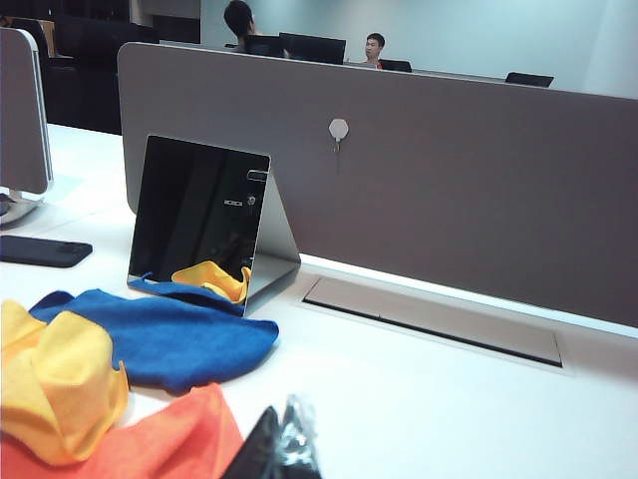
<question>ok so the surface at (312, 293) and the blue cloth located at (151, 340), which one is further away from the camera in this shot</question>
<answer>surface at (312, 293)</answer>
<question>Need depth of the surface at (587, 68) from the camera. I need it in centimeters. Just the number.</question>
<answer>371.0</answer>
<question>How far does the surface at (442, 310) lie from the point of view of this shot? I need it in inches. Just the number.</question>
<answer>28.0</answer>
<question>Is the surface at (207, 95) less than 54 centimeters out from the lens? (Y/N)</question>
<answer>N</answer>
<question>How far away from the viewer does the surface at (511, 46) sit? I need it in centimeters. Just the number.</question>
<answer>382.3</answer>
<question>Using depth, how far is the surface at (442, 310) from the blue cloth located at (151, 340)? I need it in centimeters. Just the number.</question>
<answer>42.6</answer>
